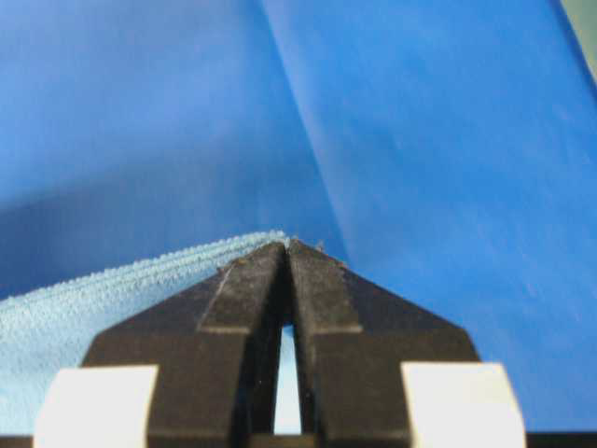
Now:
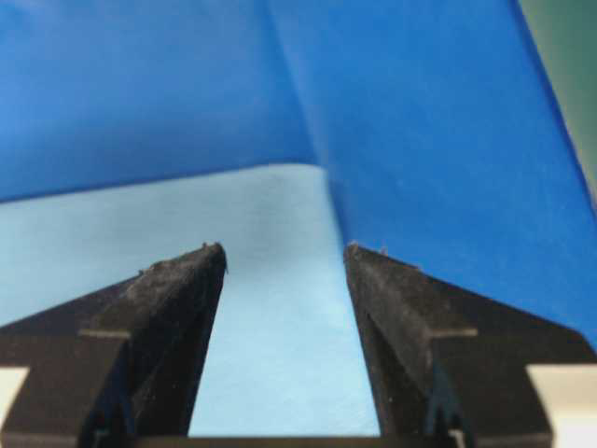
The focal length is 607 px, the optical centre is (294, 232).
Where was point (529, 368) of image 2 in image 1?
on the gripper
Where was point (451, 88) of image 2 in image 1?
[425, 21]
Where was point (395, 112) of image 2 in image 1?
[361, 55]
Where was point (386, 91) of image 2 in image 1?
[350, 32]
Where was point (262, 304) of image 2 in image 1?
hidden
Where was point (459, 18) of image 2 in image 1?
out of view
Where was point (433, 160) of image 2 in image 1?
[409, 106]
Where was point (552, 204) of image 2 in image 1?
[551, 147]
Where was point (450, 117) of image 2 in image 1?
[426, 55]
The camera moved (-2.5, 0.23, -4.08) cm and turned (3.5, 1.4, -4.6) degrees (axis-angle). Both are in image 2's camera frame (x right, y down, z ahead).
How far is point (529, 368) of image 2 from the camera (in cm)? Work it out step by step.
Match in image 1: it moves with the camera, so can't triangulate
Depth ≈ 8.0 cm
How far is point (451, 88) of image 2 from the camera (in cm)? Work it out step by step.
Match in image 1: (425, 21)
Lens distortion: small
Corrected for the turn = (425, 21) rotated by (-3.5, -1.4, 4.6) degrees = (422, 73)
Shift in x = 422 - 451 = -29 px
Pixels from centre = 422 - 294 = 128 px
Depth = (focal length × move right - pixels from centre × move ahead) / shift = (607 × (-2.5) - 128 × (-4.08)) / (-29) = (-1517.5 - (-522.24)) / (-29) = -995.26 / (-29) = 34.3 cm
